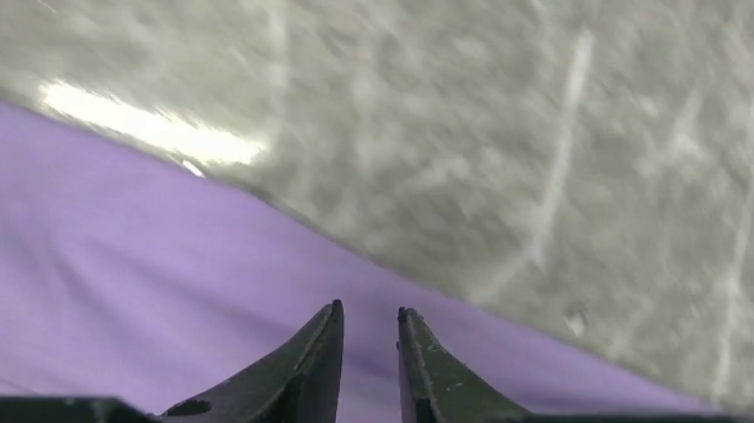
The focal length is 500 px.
**Question:** Sideways distance, fingertips to the lavender cloth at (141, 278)? A rough figure will do. Tell me briefly.
**Answer:** It's 3 inches left.

**Question:** Distance the end effector must still advance to come level with the lavender cloth? A rough figure will do. Tell me briefly.
**Answer:** 1 inch.

